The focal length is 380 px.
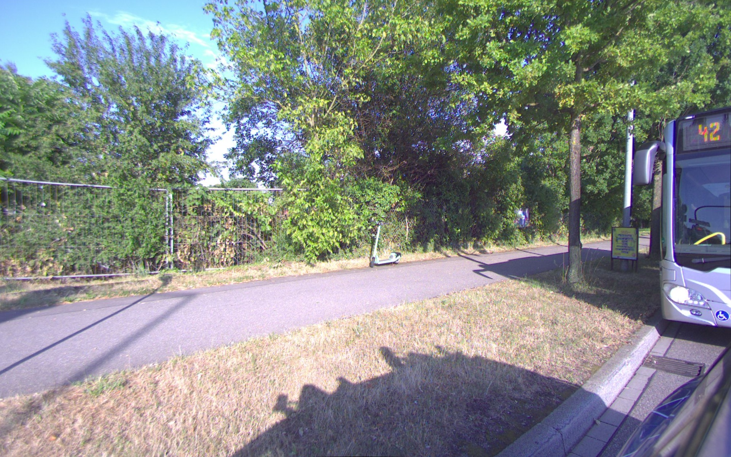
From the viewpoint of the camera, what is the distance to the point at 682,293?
195 inches

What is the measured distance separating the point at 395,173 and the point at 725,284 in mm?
8299

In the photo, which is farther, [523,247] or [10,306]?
[523,247]

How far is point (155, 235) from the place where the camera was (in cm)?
835

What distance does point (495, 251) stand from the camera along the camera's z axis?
14.4 metres

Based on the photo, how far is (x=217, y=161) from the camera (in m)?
8.93

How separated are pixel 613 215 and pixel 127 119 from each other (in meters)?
32.4

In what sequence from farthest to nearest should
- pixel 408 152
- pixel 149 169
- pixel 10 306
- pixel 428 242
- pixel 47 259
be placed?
pixel 428 242, pixel 408 152, pixel 149 169, pixel 47 259, pixel 10 306

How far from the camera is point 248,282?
23.4 ft

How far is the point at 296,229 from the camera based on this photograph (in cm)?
870

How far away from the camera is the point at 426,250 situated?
12358 millimetres

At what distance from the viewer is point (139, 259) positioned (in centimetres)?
838

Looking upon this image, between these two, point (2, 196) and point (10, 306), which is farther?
point (2, 196)

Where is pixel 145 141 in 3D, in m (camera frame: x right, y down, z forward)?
(-4.86, -1.79, 8.55)

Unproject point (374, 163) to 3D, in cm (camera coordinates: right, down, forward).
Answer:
(44, -187, 1205)

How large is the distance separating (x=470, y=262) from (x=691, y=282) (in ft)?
21.3

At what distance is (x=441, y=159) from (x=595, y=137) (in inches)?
202

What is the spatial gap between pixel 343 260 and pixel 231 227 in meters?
2.85

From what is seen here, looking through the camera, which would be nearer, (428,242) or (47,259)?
(47,259)

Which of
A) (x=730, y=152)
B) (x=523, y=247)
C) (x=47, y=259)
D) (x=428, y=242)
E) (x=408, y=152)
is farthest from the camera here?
(x=523, y=247)

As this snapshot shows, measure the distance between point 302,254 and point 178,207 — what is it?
9.87 feet

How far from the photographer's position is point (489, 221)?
15.3 m

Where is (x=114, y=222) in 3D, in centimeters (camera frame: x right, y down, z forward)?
(-511, -3, 785)
